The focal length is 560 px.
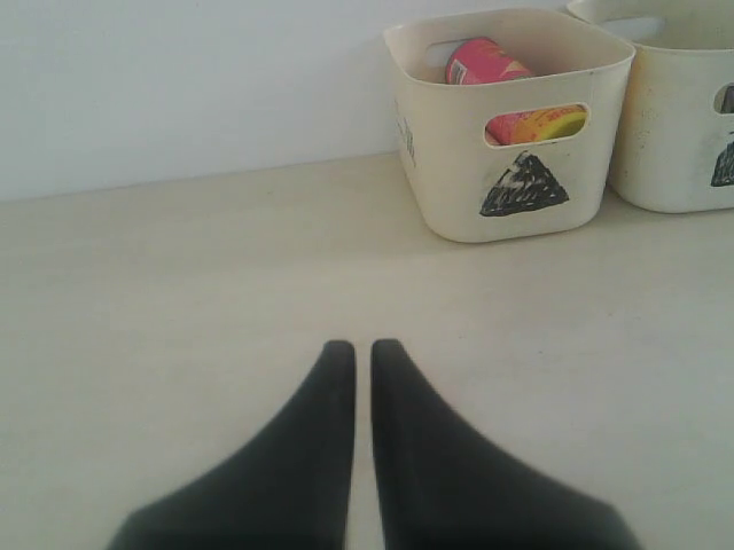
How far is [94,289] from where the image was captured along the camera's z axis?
0.51m

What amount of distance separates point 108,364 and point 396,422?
0.39 meters

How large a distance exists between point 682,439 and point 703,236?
22.2 cm

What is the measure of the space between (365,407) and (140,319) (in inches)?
15.53

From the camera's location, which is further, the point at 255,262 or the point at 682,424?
the point at 255,262

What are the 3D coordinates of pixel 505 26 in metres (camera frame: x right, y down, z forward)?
(0.154, -0.243, 0.621)

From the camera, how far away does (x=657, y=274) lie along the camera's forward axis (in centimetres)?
43.7

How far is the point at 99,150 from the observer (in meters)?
0.67

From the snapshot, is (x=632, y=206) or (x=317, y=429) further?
(x=632, y=206)

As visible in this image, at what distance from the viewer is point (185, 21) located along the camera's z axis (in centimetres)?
59.6

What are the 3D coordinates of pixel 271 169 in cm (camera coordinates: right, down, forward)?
(-11.4, -9.9, 69.2)

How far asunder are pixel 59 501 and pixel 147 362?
0.363 feet

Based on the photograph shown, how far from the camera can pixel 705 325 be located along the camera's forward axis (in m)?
0.39

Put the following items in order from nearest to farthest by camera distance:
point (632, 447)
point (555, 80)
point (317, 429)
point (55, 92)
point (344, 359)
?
1. point (317, 429)
2. point (344, 359)
3. point (632, 447)
4. point (555, 80)
5. point (55, 92)

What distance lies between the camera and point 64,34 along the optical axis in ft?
1.95

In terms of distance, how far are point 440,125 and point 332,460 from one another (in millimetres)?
389

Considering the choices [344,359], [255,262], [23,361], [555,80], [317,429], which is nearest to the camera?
[317,429]

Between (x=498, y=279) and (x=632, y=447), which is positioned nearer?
(x=632, y=447)

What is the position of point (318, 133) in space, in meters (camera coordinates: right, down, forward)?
(-0.055, -0.140, 0.678)

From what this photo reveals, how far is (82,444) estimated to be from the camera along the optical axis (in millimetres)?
358

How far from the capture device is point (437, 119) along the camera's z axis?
434 millimetres

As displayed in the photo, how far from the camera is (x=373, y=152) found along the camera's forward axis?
69.9cm

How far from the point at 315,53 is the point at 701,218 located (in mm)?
416
